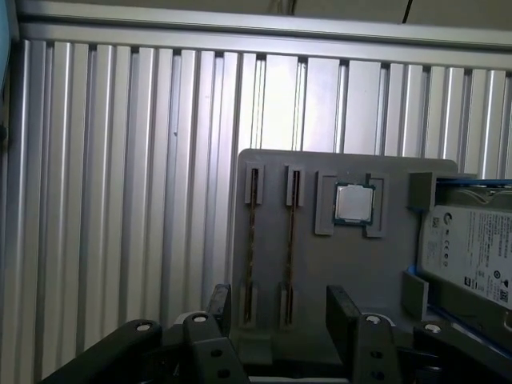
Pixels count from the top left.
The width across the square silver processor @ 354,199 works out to 3.3 cm.
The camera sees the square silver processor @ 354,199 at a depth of 28.2 cm.
